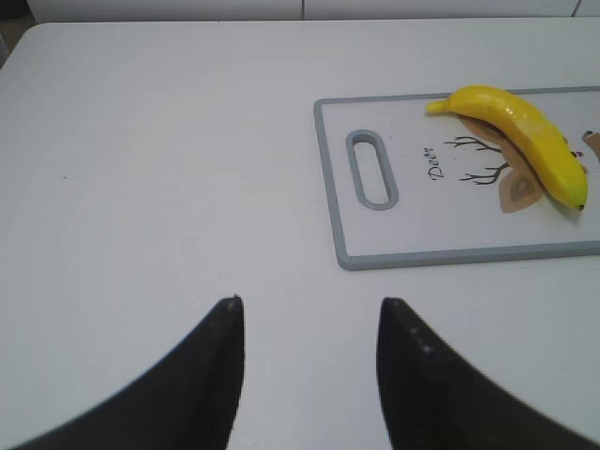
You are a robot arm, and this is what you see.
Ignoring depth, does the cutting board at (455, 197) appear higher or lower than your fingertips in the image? higher
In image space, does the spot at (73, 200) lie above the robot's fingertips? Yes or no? yes
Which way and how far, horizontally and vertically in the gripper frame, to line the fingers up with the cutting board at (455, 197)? 0.141 m to the right / 0.069 m down
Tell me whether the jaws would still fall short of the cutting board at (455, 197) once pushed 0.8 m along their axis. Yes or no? no
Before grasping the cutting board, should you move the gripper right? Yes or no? yes
